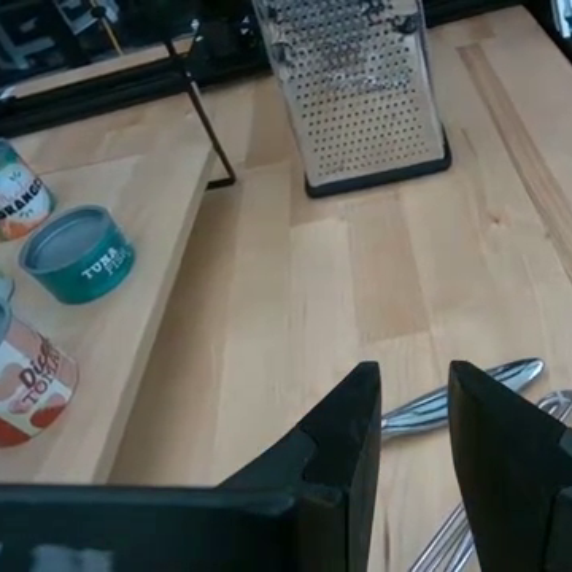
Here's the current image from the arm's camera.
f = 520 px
how far left-right is the metal grater at pixel (347, 45) relative to the hand -> Left 2.3 centimetres
Lateral offset, tool tip to the teal tuna can at pixel (78, 256)? -> Left 19.6 centimetres
Does the robot need to move its hand up or down, as its camera sees things, to point at the metal grater at pixel (347, 45)? -> Up
Suppose you drive the end effector forward by 30 centimetres. Would you still come up short of the teal tuna can at pixel (78, 256)? (Y/N) -> N
